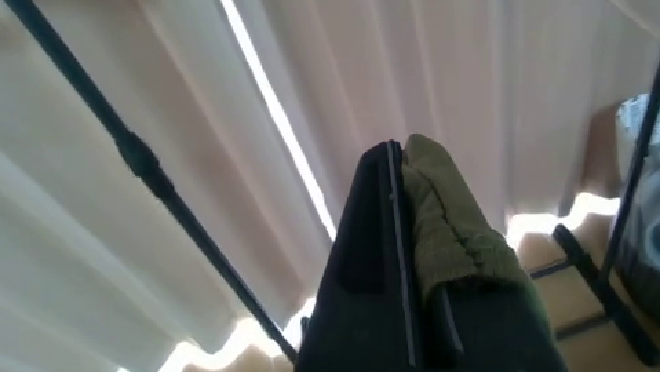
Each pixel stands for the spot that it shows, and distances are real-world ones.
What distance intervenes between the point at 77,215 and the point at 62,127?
0.172 meters

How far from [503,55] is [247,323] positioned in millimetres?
945

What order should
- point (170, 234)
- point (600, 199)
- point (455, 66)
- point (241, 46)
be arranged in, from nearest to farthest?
point (241, 46) → point (455, 66) → point (170, 234) → point (600, 199)

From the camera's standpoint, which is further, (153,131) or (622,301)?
(622,301)

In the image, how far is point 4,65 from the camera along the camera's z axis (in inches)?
24.44

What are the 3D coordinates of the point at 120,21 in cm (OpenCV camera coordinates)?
(-28.1, -22.3, 62.8)

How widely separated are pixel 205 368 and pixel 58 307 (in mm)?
421

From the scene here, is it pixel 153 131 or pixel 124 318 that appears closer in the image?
pixel 153 131

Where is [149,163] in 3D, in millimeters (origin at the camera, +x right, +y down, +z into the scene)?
(-210, -28, 549)

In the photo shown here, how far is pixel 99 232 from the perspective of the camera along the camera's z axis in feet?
2.787

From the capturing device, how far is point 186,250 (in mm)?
987

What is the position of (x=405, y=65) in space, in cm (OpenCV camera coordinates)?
(12.7, -20.4, 75.0)

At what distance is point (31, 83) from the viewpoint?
64.8 centimetres

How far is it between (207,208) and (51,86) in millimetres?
328

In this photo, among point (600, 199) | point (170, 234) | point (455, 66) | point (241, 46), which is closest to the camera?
point (241, 46)

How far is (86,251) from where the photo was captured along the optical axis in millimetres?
905

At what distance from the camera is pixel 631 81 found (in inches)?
35.78

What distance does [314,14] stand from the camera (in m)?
0.680

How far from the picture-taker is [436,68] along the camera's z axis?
0.787 m

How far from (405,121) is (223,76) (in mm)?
324

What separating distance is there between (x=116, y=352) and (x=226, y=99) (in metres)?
0.767

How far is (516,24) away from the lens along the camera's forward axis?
75.3 centimetres

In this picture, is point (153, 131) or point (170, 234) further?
point (170, 234)
